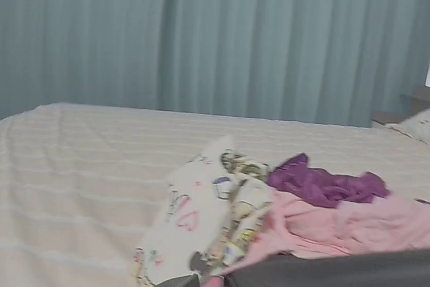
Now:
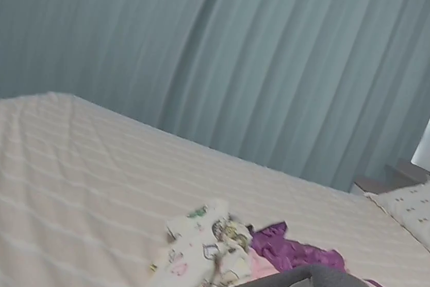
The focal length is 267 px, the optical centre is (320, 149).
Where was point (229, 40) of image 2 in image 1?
[206, 2]
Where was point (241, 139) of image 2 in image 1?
[244, 99]
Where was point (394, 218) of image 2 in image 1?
[423, 142]
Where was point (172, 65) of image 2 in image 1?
[155, 45]
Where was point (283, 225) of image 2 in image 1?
[303, 157]
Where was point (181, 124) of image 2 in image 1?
[180, 100]
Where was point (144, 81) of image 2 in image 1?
[130, 70]
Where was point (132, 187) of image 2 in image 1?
[129, 161]
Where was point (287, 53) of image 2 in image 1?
[270, 1]
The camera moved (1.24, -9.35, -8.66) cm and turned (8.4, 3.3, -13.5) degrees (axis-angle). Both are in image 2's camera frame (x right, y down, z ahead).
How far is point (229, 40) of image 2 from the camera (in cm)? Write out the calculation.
Match in image 1: (206, 2)
Lens distortion: too large to triangulate
Estimated depth: about 137.6 cm
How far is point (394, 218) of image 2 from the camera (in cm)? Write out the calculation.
Match in image 1: (423, 142)
Lens distortion: too large to triangulate
Estimated depth: about 120.1 cm
